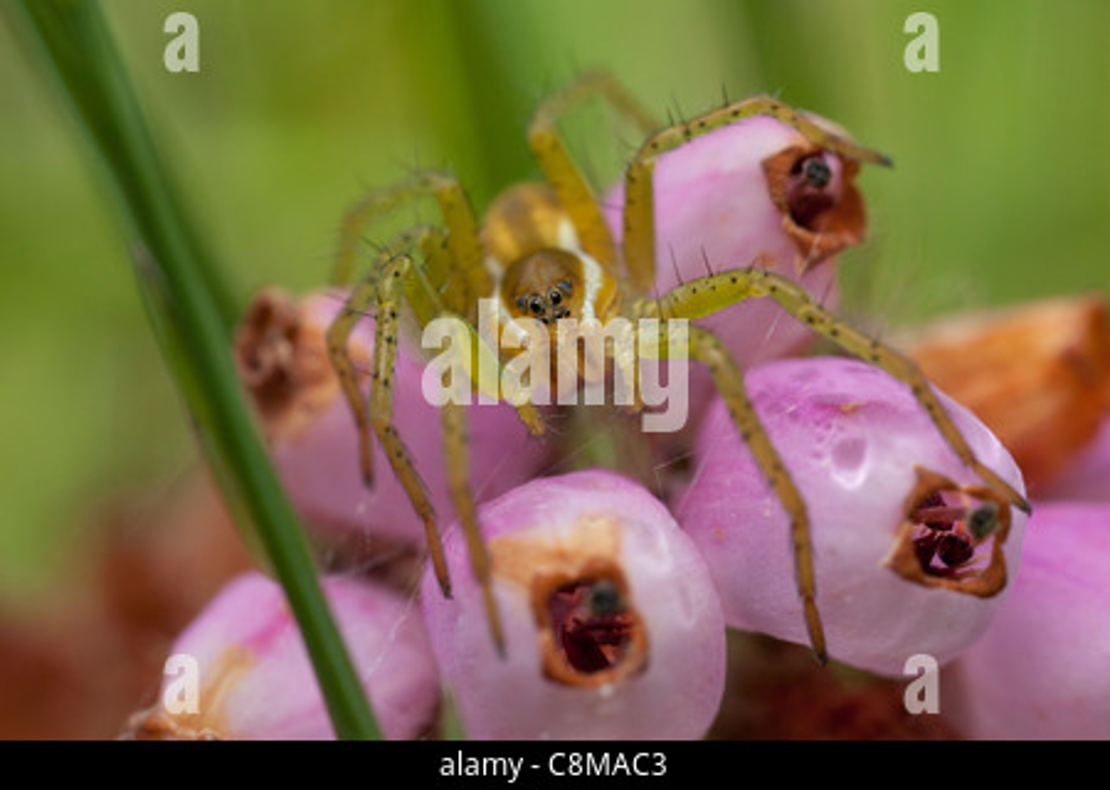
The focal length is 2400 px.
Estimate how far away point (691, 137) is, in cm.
4.8
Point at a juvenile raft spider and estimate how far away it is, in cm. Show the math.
Pixel: (580, 282)
Endpoints: (334, 277), (1019, 494)
Span in pixels = sqrt((1019 - 334)^2 + (494 - 277)^2) = 719 px
Physical span: about 1.5 cm
Distance from the camera = focal length * physical span / span in pixels = 2400 * 1.5 / 719 = 5.0 cm
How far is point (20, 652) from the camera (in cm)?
6.4
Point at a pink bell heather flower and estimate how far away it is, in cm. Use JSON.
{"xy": [857, 514], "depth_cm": 4.0}
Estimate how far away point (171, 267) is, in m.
0.038
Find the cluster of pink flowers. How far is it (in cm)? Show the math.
Pixel: (677, 541)
Endpoints: (181, 638), (1106, 490)
Span in pixels = sqrt((1106 - 181)^2 + (638 - 490)^2) = 937 px
Physical span: about 1.6 cm
Distance from the camera = focal length * physical span / span in pixels = 2400 * 1.6 / 937 = 4.1 cm
